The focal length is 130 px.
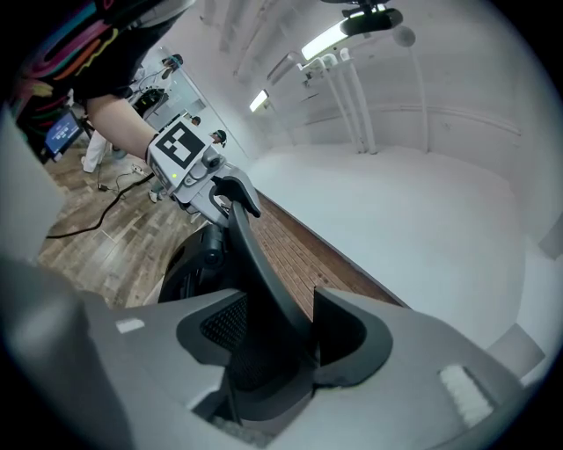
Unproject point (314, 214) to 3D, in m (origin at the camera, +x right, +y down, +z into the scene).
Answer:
(0.336, -0.088, 1.417)

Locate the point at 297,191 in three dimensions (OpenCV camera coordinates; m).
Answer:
(0.206, -0.458, 1.872)

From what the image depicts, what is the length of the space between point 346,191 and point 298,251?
2.756ft

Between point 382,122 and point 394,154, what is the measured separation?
0.48m

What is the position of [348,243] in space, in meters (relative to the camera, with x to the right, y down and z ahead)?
(0.531, 0.163, 1.014)

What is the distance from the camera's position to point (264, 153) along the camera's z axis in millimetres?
4690

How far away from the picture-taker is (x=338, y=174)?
1617mm

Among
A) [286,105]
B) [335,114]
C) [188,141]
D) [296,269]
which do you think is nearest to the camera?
[188,141]

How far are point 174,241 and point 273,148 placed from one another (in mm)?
4274

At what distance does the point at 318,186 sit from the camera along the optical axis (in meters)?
1.68

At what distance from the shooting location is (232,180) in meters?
0.23

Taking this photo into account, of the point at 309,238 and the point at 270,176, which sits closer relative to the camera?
the point at 309,238

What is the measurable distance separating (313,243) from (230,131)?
4681mm

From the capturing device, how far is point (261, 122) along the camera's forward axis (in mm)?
3810

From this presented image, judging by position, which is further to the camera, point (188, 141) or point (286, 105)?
point (286, 105)

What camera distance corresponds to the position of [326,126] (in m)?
2.10

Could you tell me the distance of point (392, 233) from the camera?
0.84 m

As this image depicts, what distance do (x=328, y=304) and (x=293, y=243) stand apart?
1.33m

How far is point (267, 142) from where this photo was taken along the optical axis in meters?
4.63

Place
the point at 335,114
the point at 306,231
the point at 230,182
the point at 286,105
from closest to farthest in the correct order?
the point at 230,182 → the point at 306,231 → the point at 335,114 → the point at 286,105

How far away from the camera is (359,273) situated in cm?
87.7

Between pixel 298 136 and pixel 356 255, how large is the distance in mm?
3204
